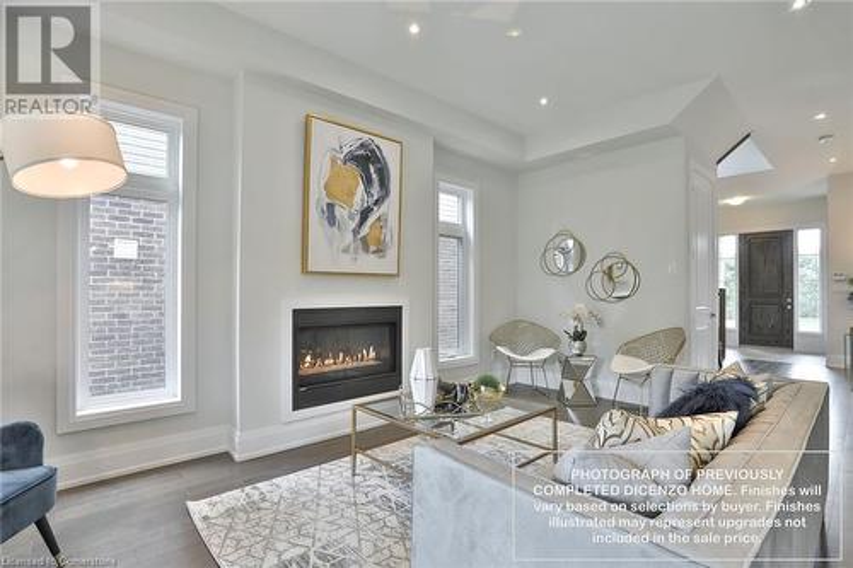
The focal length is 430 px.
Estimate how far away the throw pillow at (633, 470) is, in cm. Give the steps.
Edges: (554, 477), (692, 450)
Actual size ~ 39.0 cm
Apparent size = sqrt((692 - 554)**2 + (477 - 450)**2) = 141 px
Distance from the camera = focal length * actual size / apparent size = 430 * 39.0 / 141 = 118.9 cm
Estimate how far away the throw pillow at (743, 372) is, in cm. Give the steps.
Edges: (723, 365), (768, 400)
Actual size ~ 26.7 cm
Apparent size = sqrt((768 - 723)**2 + (400 - 365)**2) = 57 px
Distance from the camera = focal length * actual size / apparent size = 430 * 26.7 / 57 = 201.4 cm
